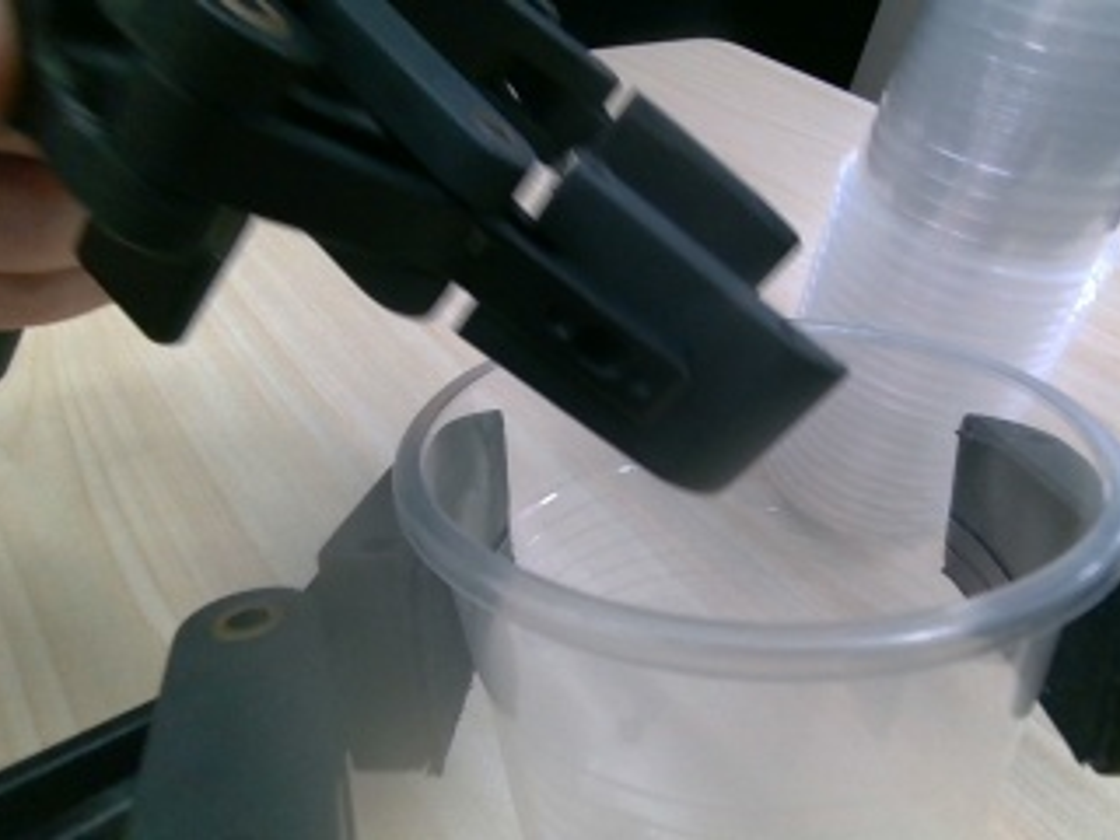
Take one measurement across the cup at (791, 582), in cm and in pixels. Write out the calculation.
Actual size ≈ 5.6 cm
Endpoints: (449, 582), (1114, 582)
Size in pixels = 1114 − 449 = 665 px
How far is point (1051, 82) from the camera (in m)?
0.15
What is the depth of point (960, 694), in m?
0.06
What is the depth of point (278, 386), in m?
0.24
